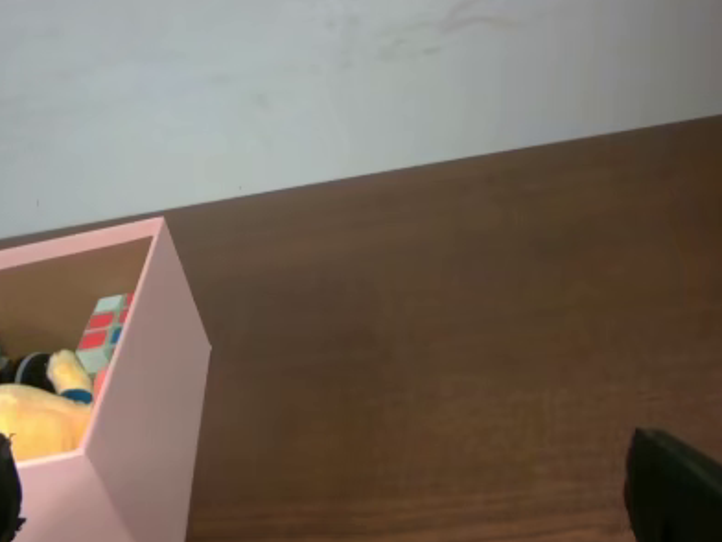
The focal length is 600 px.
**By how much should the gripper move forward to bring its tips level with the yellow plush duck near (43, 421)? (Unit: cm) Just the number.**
15.5

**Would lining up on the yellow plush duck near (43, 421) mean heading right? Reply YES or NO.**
NO

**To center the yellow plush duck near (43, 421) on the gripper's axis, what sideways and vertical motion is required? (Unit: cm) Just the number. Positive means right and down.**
[-12.8, 12.6]

